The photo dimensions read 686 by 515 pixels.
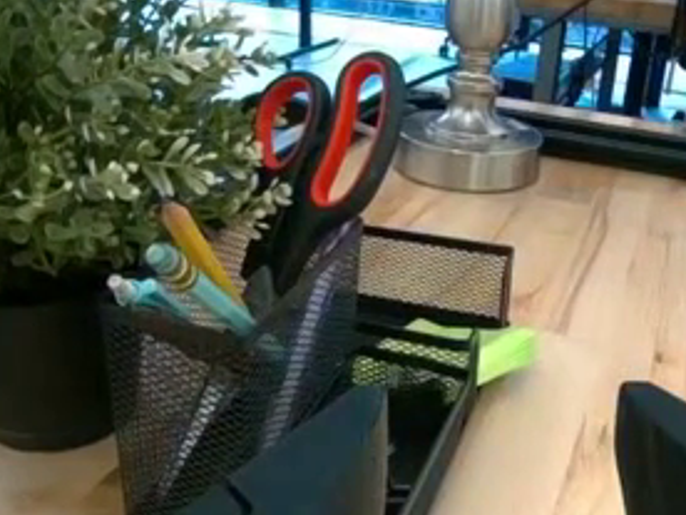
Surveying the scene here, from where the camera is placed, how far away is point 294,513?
6.9 centimetres

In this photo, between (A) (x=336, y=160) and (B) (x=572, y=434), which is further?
(B) (x=572, y=434)

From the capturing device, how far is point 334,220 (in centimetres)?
31.9

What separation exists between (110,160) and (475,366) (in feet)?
0.59

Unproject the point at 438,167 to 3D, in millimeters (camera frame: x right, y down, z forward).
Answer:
(79, -72, 652)

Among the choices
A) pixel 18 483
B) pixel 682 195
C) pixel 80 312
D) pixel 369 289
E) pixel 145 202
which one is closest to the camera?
pixel 145 202

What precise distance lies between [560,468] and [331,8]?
394.2 cm

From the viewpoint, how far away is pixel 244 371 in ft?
0.85

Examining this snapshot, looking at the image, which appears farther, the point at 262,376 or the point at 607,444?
the point at 607,444

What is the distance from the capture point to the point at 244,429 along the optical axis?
0.28 m

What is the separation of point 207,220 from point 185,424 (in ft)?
0.23

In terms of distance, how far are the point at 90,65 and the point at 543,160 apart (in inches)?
21.34

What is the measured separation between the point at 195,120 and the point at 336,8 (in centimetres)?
394.5

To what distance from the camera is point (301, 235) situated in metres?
0.32

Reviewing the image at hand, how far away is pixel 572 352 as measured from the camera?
42.7 centimetres

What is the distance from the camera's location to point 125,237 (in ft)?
0.85

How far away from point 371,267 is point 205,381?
0.666 ft

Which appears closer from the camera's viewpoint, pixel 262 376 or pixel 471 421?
pixel 262 376

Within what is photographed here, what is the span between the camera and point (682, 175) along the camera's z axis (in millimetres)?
695

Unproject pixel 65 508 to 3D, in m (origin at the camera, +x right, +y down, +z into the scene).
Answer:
(-0.105, 0.096, 0.318)

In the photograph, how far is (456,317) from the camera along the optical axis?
0.43 meters

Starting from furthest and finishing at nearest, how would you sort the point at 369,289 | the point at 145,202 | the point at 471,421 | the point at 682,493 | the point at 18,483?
the point at 369,289, the point at 471,421, the point at 18,483, the point at 145,202, the point at 682,493

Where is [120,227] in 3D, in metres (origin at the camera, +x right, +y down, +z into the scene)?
(-0.067, -0.009, 0.256)
